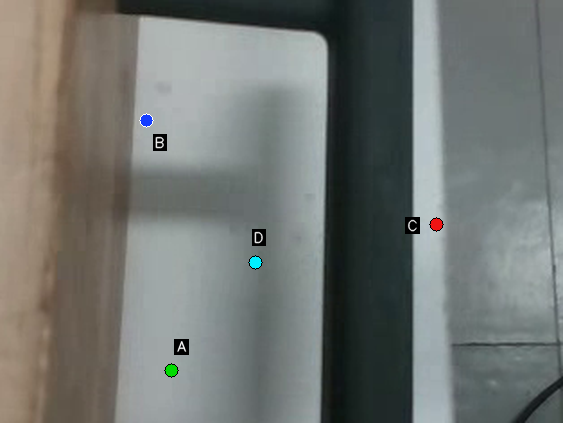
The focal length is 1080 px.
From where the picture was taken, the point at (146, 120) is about 27 cm away.
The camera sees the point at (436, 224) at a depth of 26 cm.
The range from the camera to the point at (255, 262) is 26 cm.
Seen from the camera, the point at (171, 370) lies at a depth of 25 cm.
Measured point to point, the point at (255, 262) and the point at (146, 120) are 4 cm apart.
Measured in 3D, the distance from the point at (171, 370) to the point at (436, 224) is 7 cm.
